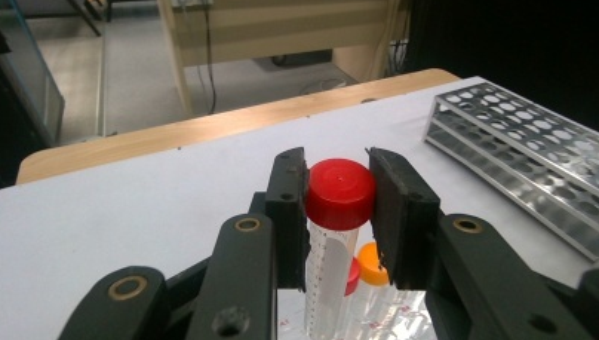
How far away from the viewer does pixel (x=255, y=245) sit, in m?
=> 0.066 metres
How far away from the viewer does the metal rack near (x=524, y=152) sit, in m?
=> 0.337 metres
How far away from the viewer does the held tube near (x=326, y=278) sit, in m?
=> 0.119 metres
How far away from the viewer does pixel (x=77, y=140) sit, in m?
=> 1.637 metres
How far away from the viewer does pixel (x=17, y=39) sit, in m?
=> 1.314 metres
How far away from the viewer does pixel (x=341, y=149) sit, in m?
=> 0.449 metres
